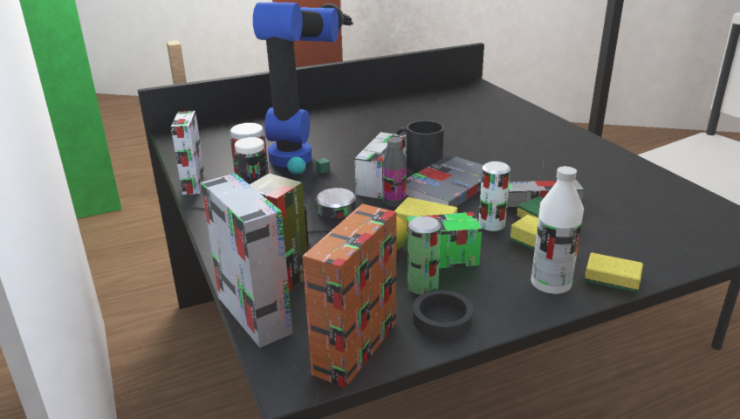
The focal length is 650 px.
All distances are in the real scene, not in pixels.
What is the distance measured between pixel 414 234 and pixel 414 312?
126 mm

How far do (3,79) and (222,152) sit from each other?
72.6 cm

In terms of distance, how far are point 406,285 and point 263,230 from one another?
0.326 meters

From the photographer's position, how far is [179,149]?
4.659 ft

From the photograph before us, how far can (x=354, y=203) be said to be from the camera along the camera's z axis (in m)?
1.371

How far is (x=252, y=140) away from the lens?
1.411 metres

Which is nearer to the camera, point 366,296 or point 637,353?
point 366,296

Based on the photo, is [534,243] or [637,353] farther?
[637,353]

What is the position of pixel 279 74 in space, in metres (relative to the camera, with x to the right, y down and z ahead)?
(-0.206, -0.308, 1.492)

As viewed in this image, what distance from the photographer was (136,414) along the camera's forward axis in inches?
68.01

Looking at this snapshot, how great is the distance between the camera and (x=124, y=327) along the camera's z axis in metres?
2.048

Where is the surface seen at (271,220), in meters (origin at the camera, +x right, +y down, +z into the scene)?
(-0.139, 0.015, 0.927)

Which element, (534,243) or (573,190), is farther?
(534,243)

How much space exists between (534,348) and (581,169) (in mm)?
631

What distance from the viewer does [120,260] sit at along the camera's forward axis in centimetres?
239.2

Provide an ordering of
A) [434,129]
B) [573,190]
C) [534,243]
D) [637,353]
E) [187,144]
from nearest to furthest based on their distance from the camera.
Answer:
[573,190]
[534,243]
[187,144]
[434,129]
[637,353]

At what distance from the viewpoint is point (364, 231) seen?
90.6 cm

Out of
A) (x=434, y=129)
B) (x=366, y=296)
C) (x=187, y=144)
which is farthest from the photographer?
(x=434, y=129)

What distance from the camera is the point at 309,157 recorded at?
1.607 m

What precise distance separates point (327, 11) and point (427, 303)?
2.838 ft

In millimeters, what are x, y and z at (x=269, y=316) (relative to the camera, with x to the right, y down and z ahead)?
(-153, 163, 993)

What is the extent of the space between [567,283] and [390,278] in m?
0.333

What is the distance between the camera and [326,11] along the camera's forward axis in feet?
5.322
